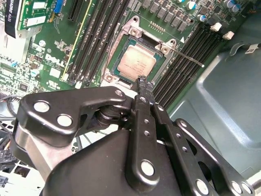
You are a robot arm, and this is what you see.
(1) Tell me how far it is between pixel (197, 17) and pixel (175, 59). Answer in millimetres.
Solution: 55 mm
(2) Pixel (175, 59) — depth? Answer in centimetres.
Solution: 22.1 cm
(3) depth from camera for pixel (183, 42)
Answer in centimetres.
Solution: 21.0 cm
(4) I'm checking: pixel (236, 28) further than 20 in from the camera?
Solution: no
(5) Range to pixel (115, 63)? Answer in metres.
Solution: 0.221 m
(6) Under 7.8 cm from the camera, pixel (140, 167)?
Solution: yes
